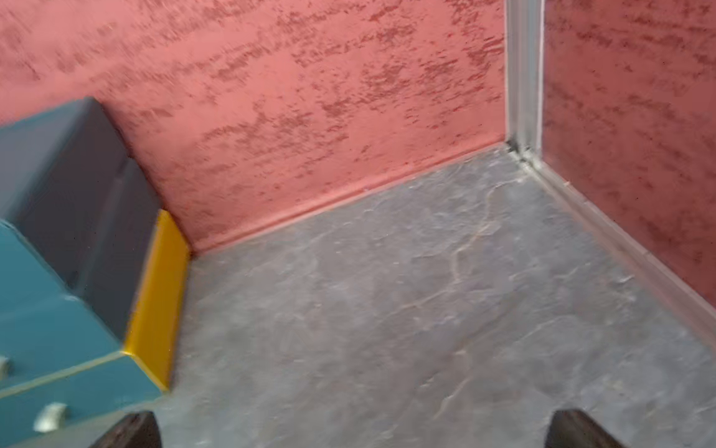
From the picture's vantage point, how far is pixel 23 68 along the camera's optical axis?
1.360 ft

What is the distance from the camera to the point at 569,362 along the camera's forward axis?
0.357 m

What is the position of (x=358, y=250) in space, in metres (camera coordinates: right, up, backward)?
(-0.001, -0.028, -0.502)

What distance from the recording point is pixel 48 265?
0.992ft

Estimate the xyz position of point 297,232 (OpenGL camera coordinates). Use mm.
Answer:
(-80, -9, -546)

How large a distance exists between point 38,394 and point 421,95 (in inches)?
20.20

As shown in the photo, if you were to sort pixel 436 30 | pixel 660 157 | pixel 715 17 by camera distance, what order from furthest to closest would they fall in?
pixel 436 30 > pixel 660 157 > pixel 715 17

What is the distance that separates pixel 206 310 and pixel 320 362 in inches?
6.43

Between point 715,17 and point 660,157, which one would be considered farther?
point 660,157

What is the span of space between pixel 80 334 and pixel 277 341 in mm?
175

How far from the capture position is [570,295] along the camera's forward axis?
399 millimetres

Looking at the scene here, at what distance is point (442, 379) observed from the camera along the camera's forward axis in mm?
370

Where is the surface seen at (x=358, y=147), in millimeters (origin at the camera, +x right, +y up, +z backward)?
(-1, 99, -568)

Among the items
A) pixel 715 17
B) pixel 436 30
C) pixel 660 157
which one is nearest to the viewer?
pixel 715 17

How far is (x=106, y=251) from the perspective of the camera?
1.219 feet

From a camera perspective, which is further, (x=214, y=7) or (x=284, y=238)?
(x=284, y=238)

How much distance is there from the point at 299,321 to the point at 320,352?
45 millimetres

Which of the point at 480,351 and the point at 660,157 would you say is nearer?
the point at 480,351

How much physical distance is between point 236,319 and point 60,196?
8.24 inches

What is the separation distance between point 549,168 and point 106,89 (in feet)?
1.891

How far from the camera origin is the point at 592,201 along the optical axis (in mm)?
533

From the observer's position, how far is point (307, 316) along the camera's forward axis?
17.71 inches

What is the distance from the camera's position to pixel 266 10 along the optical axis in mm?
444
